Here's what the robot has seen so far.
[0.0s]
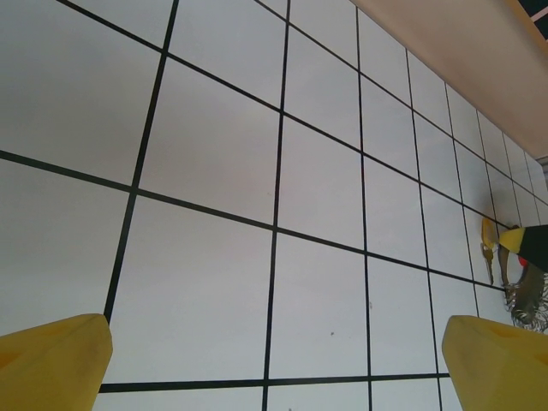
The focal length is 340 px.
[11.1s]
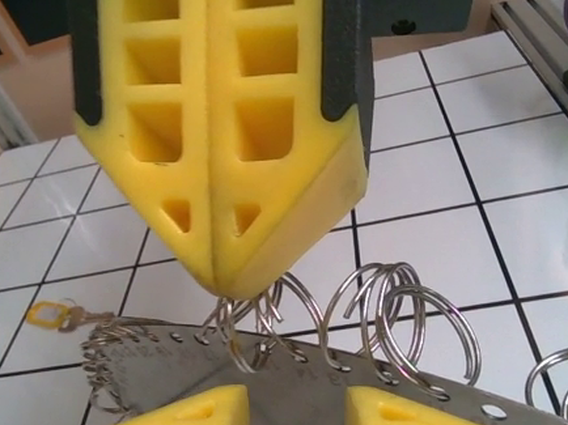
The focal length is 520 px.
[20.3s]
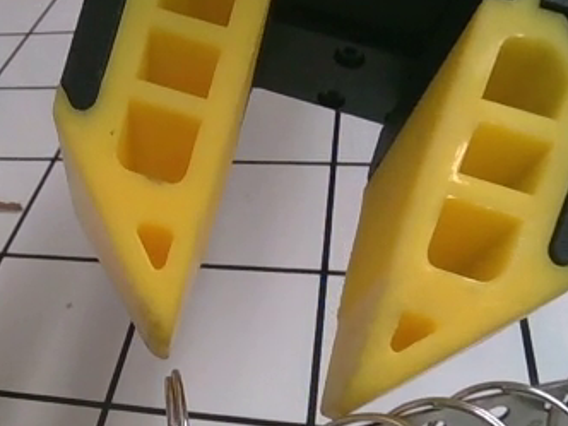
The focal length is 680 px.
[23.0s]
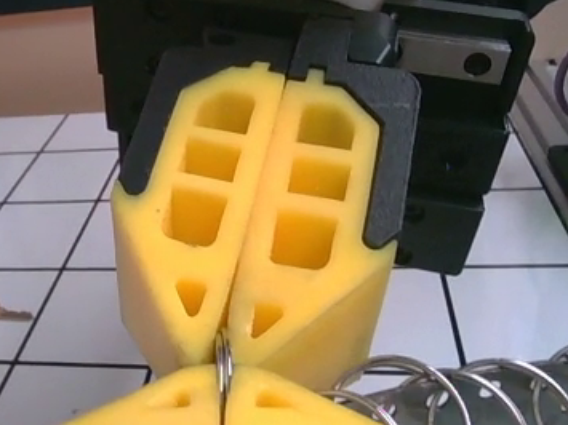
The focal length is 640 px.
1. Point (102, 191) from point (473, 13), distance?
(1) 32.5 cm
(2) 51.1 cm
2
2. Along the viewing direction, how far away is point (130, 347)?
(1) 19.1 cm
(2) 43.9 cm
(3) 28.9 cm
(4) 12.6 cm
2
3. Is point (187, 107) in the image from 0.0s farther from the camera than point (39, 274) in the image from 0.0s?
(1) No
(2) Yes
2
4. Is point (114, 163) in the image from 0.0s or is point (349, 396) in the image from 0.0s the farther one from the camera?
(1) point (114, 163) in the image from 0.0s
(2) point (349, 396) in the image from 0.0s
2
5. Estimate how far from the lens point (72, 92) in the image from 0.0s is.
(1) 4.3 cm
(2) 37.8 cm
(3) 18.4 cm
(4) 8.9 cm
3
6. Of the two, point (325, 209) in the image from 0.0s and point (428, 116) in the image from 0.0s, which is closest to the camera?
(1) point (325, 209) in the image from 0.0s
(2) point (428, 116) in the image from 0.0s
1
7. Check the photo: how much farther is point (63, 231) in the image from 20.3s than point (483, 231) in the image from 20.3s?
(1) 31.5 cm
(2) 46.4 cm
1
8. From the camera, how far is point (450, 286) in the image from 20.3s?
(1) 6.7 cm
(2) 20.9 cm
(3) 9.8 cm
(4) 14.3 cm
3
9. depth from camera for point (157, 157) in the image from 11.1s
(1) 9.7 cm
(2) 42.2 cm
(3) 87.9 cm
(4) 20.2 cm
1
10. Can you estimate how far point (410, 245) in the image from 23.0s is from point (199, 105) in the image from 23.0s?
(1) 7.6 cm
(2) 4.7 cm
1
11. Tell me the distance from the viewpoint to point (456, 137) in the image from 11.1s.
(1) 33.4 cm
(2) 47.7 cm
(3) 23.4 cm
2
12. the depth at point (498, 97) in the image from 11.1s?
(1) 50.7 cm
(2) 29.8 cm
1
